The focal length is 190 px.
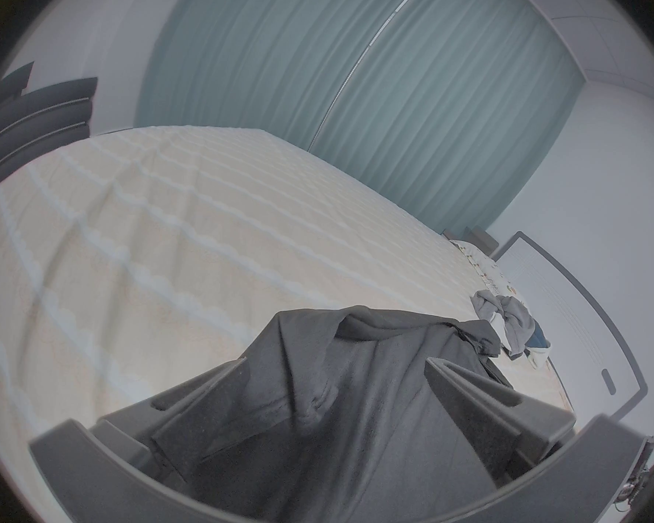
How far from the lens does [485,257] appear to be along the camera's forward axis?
1052 mm

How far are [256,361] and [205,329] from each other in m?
0.05

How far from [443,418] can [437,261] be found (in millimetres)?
552

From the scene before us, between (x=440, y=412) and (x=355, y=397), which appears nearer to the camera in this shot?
(x=355, y=397)

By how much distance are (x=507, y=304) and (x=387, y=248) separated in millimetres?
440

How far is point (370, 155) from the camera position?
1227 millimetres

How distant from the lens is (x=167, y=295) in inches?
5.00

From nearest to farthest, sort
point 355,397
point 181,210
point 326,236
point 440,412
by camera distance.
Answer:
1. point 355,397
2. point 440,412
3. point 181,210
4. point 326,236

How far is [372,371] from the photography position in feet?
0.53

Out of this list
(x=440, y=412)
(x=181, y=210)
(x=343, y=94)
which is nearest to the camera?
(x=440, y=412)

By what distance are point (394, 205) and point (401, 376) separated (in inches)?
40.77

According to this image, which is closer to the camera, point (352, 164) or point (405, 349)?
point (405, 349)

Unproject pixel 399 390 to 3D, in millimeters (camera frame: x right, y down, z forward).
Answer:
(71, 128, 158)

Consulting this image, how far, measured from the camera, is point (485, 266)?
0.94m

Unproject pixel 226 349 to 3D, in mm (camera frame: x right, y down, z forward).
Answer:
(-75, 64, 125)

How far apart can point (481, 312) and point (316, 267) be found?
1.699 feet

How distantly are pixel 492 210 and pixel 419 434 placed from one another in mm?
1980

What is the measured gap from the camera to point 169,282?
136 millimetres

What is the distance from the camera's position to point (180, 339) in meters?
0.11

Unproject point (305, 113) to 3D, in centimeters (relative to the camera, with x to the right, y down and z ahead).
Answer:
(-14.9, -98.1, 108.9)

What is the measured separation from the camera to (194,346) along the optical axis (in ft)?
0.37

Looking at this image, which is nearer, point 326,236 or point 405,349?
point 405,349

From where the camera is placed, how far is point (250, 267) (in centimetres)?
19.5
